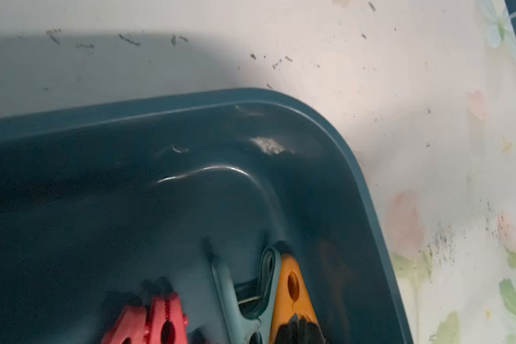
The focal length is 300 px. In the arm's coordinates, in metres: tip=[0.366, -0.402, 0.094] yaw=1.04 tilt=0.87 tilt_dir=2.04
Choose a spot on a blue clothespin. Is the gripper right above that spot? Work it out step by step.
Blue clothespin: pixel (248, 326)
Spot straight below the gripper: (227, 291)
Gap right in the image ~ 0.010 m
Gap up in the image ~ -0.016 m
Image right, in the arm's axes = (cos(yaw), sin(yaw)) = (cos(1.04), sin(1.04)) = (0.506, 0.862)
Image up, in the arm's axes = (-sin(yaw), cos(yaw)) = (-0.862, 0.506)
Move = gap right * image right + gap up * image up = 0.010 * (0.506, 0.862) + (-0.016) * (-0.862, 0.506) = (0.019, 0.001) m
Goal = tip + move = (0.366, -0.402) + (0.019, 0.001) = (0.385, -0.401) m
Distance to move = sqrt(0.019**2 + 0.001**2) = 0.019 m
Lined up (within 0.02 m)? 0.019 < 0.02, so yes
